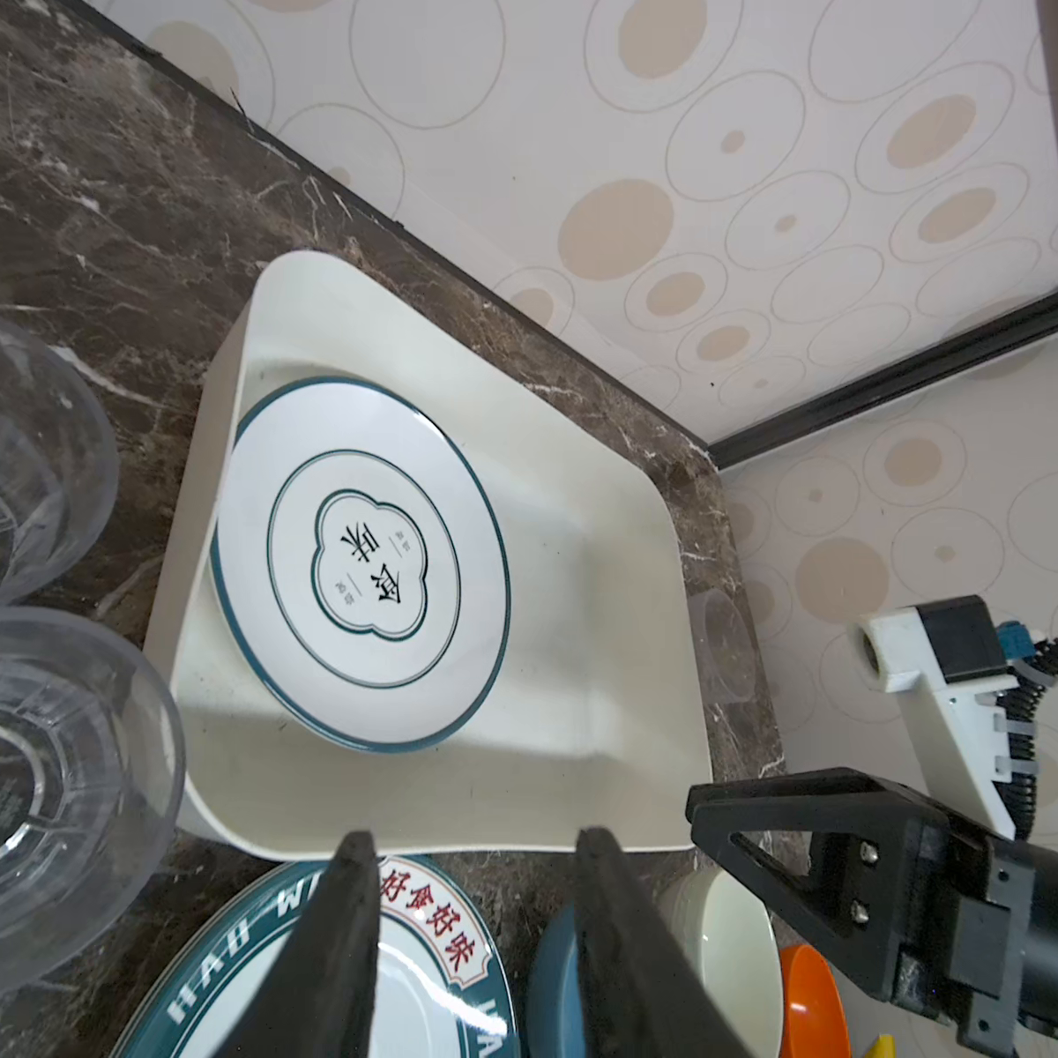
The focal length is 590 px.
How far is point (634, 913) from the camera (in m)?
0.07
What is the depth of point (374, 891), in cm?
8.7
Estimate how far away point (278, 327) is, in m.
0.33
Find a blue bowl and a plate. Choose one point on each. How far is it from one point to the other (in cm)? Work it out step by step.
Blue bowl: pixel (549, 1019), depth ≈ 31.1 cm
Plate: pixel (361, 578), depth ≈ 32.9 cm
Difference across the image ≈ 23.7 cm
Depth difference = 32.9 - 31.1 = 1.8 cm
Straight-line distance = sqrt(difference across the image^2 + depth difference^2) = sqrt(23.7^2 + 1.8^2) = 23.8 cm
